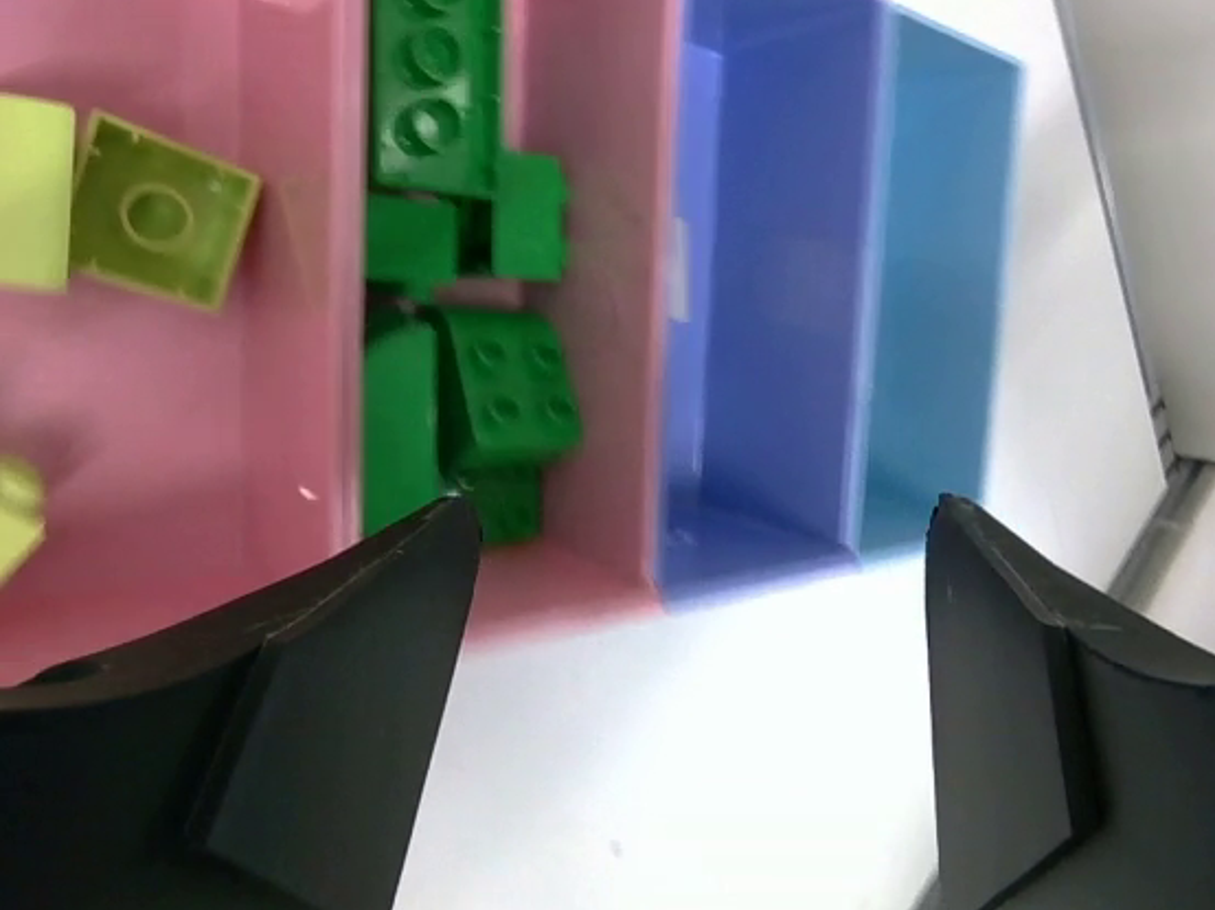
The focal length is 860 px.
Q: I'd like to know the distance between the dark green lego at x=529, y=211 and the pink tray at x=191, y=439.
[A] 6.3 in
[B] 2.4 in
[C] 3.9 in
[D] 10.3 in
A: [C] 3.9 in
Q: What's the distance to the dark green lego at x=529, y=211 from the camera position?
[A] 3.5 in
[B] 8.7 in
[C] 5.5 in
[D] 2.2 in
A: [B] 8.7 in
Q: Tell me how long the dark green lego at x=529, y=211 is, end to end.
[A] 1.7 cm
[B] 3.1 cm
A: [B] 3.1 cm
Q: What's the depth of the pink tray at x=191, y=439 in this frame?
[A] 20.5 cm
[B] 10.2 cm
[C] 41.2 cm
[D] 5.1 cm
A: [A] 20.5 cm
